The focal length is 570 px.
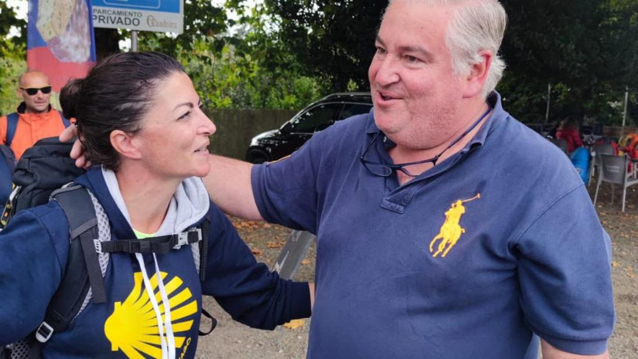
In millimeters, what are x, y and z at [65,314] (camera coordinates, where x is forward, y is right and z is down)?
(1562, -697, 370)

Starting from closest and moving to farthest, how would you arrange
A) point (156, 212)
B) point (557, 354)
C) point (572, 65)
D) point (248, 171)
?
point (557, 354)
point (156, 212)
point (248, 171)
point (572, 65)

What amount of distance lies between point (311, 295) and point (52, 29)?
341 cm

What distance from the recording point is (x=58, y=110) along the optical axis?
5223 millimetres

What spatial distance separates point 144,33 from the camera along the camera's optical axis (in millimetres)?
9414

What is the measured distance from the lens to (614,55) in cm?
1141

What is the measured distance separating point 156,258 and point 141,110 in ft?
1.49

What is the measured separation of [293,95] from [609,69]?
885 cm

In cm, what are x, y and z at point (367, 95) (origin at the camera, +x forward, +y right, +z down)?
(1027, 87, -151)

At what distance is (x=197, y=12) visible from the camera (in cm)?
884

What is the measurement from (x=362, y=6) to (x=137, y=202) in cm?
924

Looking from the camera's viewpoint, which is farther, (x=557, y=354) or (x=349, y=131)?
(x=349, y=131)

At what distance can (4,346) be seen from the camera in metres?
1.62

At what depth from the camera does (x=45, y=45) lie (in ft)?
14.5

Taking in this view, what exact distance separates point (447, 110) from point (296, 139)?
9354 mm

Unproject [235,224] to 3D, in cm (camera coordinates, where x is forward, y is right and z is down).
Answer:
(833, -123, 65)

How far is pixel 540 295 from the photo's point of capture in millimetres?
1529

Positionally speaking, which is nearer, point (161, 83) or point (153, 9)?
point (161, 83)

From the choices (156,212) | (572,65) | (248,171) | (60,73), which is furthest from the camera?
(572,65)

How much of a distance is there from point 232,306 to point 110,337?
555mm

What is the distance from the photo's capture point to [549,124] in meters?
17.1

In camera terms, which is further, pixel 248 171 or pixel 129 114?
pixel 248 171

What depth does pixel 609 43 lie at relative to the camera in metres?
11.3
